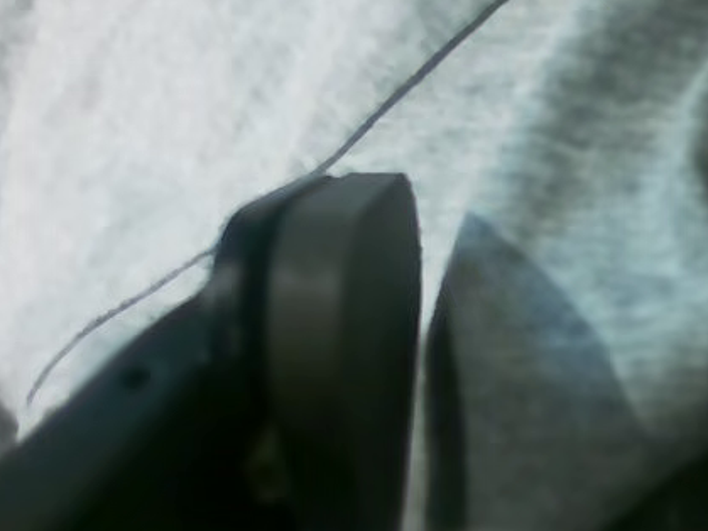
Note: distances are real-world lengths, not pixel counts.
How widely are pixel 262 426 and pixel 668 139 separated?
56 mm

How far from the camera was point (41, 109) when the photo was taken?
267 millimetres

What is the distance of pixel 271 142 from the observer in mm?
174

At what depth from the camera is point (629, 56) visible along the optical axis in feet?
0.35

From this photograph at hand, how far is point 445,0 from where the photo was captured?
0.493 ft

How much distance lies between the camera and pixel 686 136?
0.10 m

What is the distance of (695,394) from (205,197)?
116 millimetres

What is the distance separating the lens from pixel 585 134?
10.9cm

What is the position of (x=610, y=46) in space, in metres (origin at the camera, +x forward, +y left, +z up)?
(0.108, -0.031, 0.027)

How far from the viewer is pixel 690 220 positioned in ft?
0.32

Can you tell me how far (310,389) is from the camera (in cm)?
8.6

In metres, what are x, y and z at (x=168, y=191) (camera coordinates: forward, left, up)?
(0.198, 0.034, 0.014)

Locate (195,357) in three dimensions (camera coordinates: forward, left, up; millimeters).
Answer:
(87, 13, -8)

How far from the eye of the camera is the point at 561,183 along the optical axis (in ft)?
0.36
